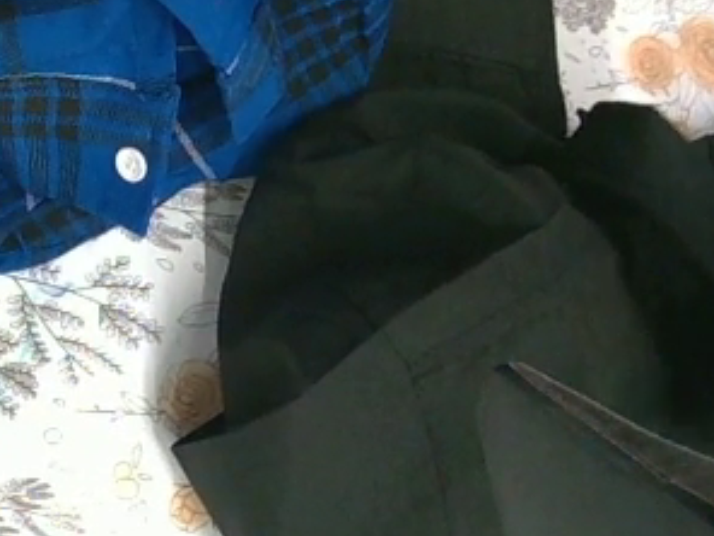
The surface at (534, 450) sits 0.133 m from the camera.
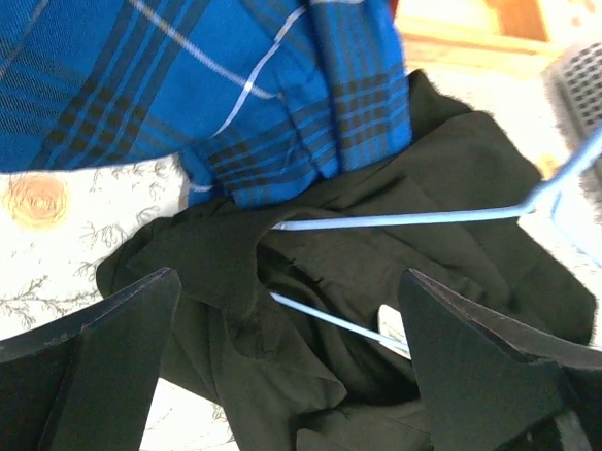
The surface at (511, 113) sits 0.451 m from the camera.
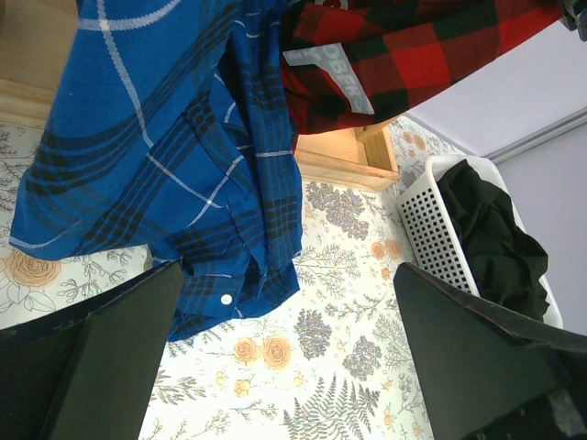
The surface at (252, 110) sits 0.321 m from the camera.
